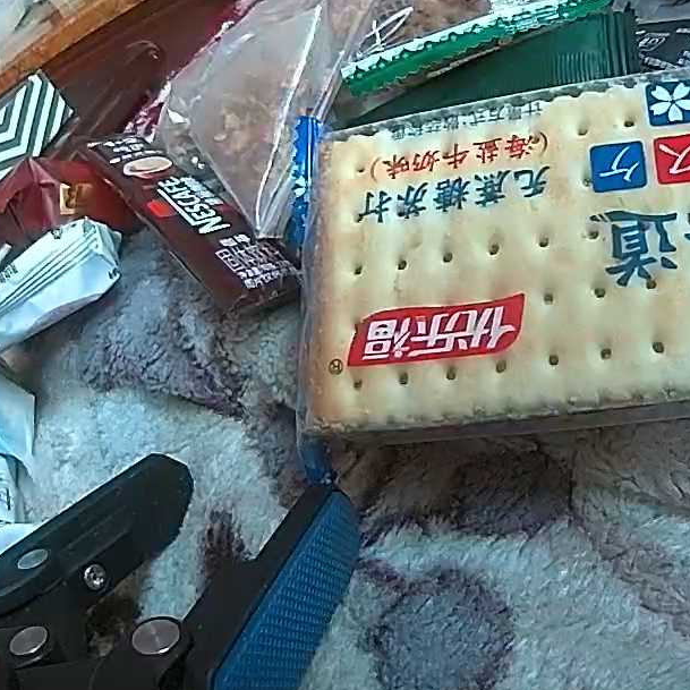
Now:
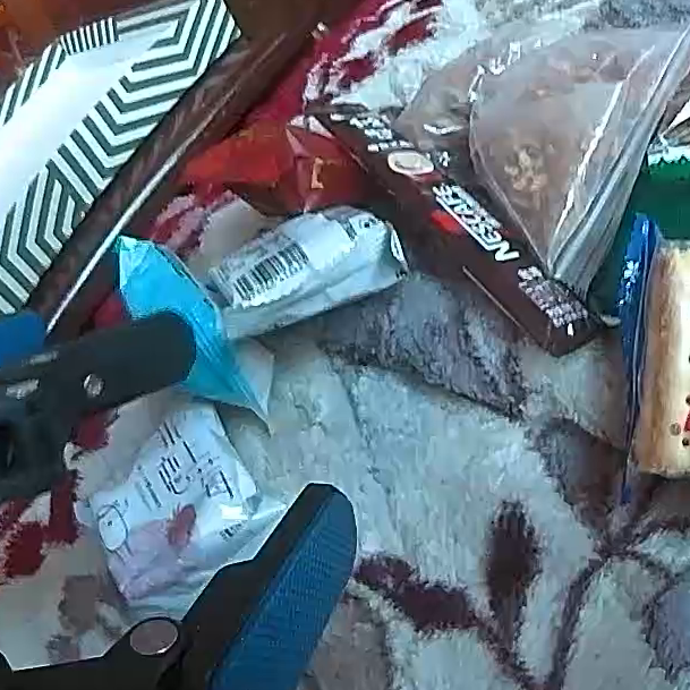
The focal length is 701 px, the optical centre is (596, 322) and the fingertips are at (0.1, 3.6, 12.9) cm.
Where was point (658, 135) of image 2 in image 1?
[361, 48]
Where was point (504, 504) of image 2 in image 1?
[213, 517]
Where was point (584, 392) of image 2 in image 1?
[285, 362]
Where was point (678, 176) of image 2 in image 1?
[380, 83]
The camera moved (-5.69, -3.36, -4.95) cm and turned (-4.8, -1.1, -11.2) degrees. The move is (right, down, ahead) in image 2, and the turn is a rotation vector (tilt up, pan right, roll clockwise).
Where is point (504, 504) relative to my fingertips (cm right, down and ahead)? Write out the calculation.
In image 1: (213, 517)
Lens distortion: too large to triangulate
Estimated depth ≈ 17.8 cm
Right of the camera ≈ -2.4 cm
Down from the camera ≈ 4.8 cm
Offset = (right, down, depth) − fingertips = (-2.4, 4.8, 17.8) − (0.1, 3.6, 12.9) = (-2.5, 1.2, 4.9) cm
Would the fingertips close on that exact spot? no
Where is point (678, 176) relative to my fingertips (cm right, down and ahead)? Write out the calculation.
In image 1: (380, 83)
Lens distortion: large, but it mostly cancels out here
Corrected for the turn = (380, 83) rotated by (4.8, 1.1, 11.2) degrees = (445, -21)
Disparity in x = 445 − 678 = -233 px
Pixels from centre = 445 − 596 = -151 px
Depth = (focal length × move right − pixels from centre × move ahead) / disparity = (701 × (-5.69) − (-151) × (-4.95)) / (-233) = (-3988.69 − 747.45) / (-233) = -4736.14 / (-233) = 20.3 cm
Right of the camera = (x − centre x) × depth / focal length = (678 − 596) × 20.3 / 701 = 2.4 cm
Down from the camera = (y − centre y) × depth / focal length = (176 − 322) × 20.3 / 701 = -4.2 cm
Offset = (right, down, depth) − fingertips = (2.4, -4.2, 20.3) − (0.1, 3.6, 12.9) = (2.3, -7.8, 7.4) cm
Would the fingertips close on that exact spot? no
